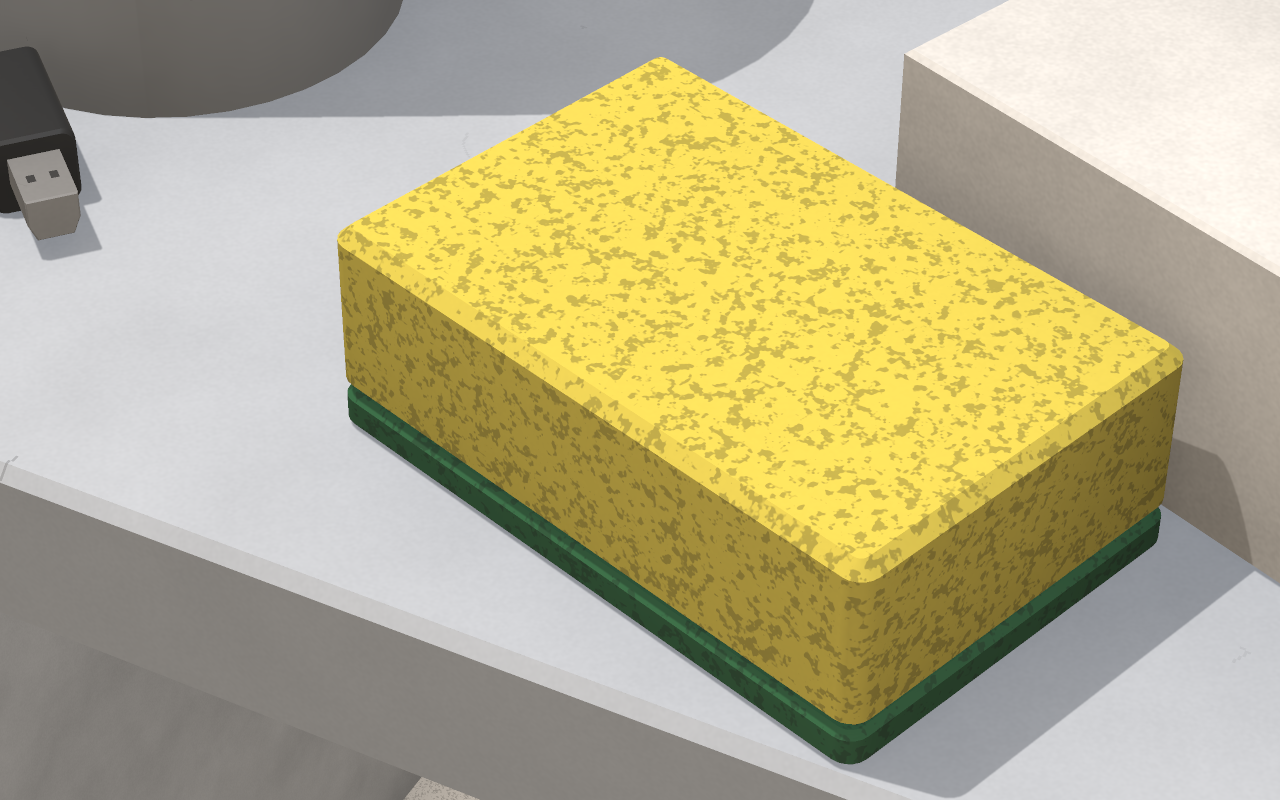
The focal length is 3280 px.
Camera-to-sponge at (759, 400) range?
A: 25 centimetres
B: 41 centimetres
B
Work out which of point (790, 121) and point (1221, 362) is closer to the camera.
A: point (1221, 362)
B: point (790, 121)
A
Let me know the depth of point (634, 475).
A: 22 centimetres
B: 41 centimetres
C: 6 centimetres
D: 11 centimetres
B
Identify whichever of point (1016, 410) and point (95, 347) lies farther from the camera.
A: point (1016, 410)
B: point (95, 347)
B
Can you measure the sponge at (759, 400) to point (634, 475)? Use centimetres. No need to be exact.
2 centimetres
I'm wondering how far point (1016, 410) is from point (636, 566).
A: 9 centimetres
B: 16 centimetres
C: 5 centimetres
C
How far does point (636, 566) lie from the point of view of this shot?
A: 25 centimetres
B: 42 centimetres
B
